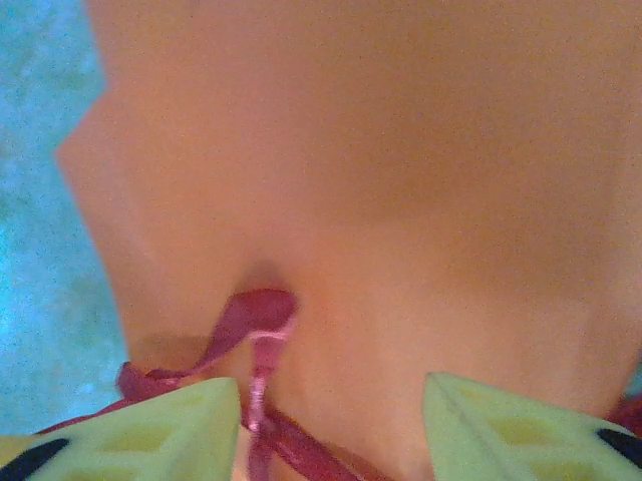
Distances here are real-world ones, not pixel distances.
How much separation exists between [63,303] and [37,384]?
117mm

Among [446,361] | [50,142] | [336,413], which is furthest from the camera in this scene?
[50,142]

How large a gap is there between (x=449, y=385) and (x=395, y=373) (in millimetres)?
80

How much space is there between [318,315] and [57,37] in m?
0.254

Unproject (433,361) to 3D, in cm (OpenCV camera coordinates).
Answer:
(4.2, 4.6, 15.0)

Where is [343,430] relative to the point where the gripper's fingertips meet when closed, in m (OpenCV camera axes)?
(0.007, 0.049, 0.082)

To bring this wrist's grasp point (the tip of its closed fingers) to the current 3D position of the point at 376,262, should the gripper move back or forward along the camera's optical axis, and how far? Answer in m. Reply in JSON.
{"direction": "forward", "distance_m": 0.058}

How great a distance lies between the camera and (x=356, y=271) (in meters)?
0.156

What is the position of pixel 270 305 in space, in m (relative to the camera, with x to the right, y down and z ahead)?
(-0.024, 0.029, 0.176)

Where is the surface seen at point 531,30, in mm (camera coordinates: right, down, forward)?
(62, -63, 115)

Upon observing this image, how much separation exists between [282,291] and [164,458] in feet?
0.382

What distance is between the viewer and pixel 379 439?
16.7cm

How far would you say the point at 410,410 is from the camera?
158 mm

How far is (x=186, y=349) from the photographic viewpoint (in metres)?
0.218

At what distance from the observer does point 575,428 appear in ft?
0.209

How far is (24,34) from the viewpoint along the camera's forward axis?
27.0 cm

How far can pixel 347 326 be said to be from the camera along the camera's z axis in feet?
0.534

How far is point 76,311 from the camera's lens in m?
0.306

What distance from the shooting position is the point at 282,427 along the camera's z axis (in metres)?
0.189

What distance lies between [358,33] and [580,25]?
0.066 meters

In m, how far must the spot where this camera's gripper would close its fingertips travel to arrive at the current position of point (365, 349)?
0.071

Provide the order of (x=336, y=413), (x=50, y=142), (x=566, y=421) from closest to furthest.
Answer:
(x=566, y=421), (x=336, y=413), (x=50, y=142)

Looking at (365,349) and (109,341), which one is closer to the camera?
(365,349)

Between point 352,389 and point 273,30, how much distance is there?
14.9 cm

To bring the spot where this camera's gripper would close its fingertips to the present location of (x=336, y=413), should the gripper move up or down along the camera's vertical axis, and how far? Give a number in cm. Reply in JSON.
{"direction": "down", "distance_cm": 4.1}

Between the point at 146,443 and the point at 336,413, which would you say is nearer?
the point at 146,443

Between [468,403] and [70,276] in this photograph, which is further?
[70,276]
